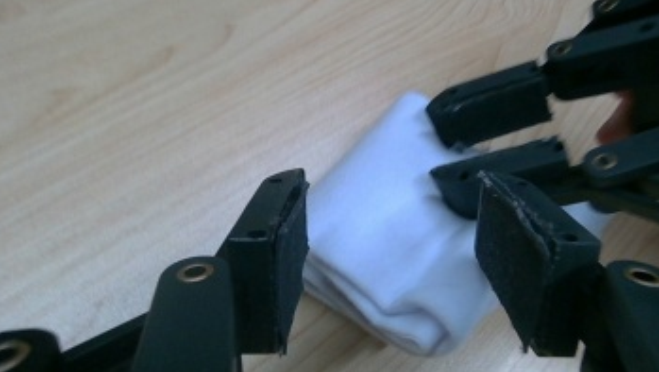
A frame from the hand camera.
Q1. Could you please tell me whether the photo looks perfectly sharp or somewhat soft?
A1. The photo looks somewhat soft and slightly blurry.

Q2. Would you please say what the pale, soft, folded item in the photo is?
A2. It is a folded piece of white cloth.

Q3. how far away is the surface at 110,252 from the camera in this shot
Use centimetres. A rough figure will do.
A3. Roughly 15cm

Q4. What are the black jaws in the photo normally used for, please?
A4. Gripping and holding objects

Q5. Could you work out the distance between the surface at 406,246 and the white cloth at 378,227, in centimetres? A rough figure will do.
A5. Roughly 1cm

Q6. In terms of distance from the camera, does the white cloth at 378,227 exceed the surface at 185,38?
A6. No

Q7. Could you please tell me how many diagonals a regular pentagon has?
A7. A regular pentagon has five diagonals.

